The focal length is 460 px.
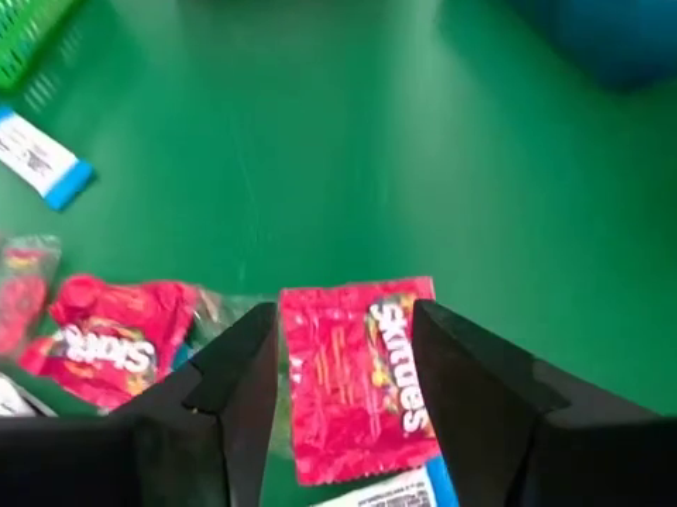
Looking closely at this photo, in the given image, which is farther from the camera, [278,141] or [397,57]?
[397,57]

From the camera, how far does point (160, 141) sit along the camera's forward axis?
27.6 cm

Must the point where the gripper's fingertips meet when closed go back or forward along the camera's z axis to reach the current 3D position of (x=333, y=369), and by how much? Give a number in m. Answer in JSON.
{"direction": "forward", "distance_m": 0.088}

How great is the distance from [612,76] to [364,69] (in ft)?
0.45

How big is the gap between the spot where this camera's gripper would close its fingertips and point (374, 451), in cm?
10.0

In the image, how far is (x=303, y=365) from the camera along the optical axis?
0.20 m

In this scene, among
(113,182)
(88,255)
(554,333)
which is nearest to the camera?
(554,333)

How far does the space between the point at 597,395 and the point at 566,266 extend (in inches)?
6.92

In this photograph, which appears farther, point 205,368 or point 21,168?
point 21,168

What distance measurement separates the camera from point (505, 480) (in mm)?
70

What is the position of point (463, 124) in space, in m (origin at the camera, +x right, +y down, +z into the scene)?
(0.071, -0.074, 0.268)

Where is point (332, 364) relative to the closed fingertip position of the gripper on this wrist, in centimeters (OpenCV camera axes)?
(-0.4, 3.0, 8.9)

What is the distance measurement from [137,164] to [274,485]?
197mm

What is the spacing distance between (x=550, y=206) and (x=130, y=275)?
0.22m

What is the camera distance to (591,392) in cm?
6.8

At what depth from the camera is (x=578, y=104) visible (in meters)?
0.27

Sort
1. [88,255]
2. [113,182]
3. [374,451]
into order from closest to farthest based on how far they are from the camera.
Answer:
1. [374,451]
2. [88,255]
3. [113,182]

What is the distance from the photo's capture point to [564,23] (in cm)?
26.8

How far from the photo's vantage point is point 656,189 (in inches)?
9.55

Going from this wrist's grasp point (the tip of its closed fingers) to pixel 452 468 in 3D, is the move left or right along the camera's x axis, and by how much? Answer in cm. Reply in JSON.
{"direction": "right", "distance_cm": 2.0}

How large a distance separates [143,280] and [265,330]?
0.566ft

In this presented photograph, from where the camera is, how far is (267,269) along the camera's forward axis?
0.23 m

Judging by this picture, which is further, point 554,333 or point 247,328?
point 554,333

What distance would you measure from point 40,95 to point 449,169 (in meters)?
0.28

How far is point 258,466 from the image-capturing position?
84 millimetres

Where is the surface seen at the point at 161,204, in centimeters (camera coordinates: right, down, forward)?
(-10.2, -2.8, 25.5)

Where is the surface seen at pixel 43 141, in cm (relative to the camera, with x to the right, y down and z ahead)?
(-18.6, -7.1, 27.0)
